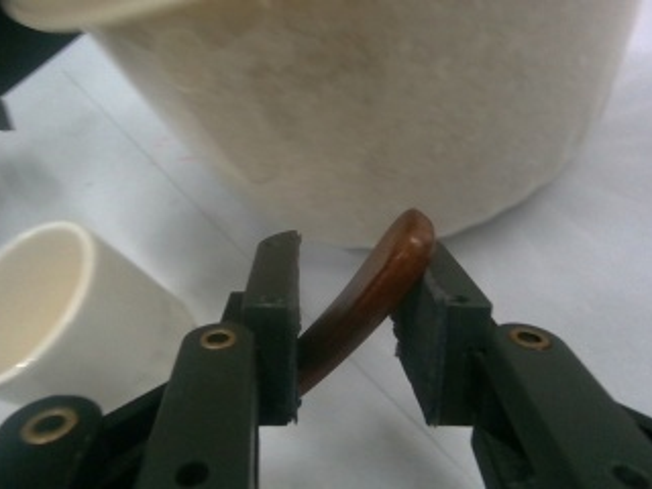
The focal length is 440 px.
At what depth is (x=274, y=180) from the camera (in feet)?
0.451

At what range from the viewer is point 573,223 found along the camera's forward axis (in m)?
0.167

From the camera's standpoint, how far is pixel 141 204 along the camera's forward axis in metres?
0.267

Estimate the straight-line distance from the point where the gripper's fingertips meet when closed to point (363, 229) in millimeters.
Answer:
41

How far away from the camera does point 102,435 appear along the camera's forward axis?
5.7 cm

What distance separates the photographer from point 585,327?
0.147m

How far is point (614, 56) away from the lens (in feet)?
0.445

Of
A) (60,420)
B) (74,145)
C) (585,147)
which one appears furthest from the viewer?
(74,145)

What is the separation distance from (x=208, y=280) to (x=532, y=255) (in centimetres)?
14.3

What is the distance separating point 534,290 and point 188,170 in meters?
0.202

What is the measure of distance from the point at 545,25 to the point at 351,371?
0.402 feet

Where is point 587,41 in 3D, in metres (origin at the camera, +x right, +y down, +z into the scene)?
(0.067, -0.052, 0.115)

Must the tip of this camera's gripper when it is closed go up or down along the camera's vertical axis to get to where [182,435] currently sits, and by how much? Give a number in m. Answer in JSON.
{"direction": "down", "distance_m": 0.016}

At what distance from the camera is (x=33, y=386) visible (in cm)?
13.3

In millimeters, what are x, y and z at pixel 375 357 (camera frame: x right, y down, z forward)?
(18, 42, 165)

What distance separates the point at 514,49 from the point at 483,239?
8.6 centimetres

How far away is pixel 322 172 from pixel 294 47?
0.040 meters

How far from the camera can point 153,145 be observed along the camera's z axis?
29.6 cm

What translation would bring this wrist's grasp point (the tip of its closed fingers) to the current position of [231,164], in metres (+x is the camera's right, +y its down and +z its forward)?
(-0.034, -0.032, 0.028)

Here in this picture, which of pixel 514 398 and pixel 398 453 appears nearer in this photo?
pixel 514 398

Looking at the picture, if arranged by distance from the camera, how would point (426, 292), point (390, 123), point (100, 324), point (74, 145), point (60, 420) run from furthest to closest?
point (74, 145) → point (100, 324) → point (390, 123) → point (426, 292) → point (60, 420)

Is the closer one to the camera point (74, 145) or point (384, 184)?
point (384, 184)

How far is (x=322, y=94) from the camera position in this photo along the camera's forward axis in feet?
0.338

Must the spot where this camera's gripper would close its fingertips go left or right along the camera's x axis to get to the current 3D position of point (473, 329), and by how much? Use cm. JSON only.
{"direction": "right", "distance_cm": 2.1}

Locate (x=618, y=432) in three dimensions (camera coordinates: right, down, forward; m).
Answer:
(0.034, 0.022, 0.053)

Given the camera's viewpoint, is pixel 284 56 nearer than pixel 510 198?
Yes

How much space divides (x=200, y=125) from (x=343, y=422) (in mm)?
110
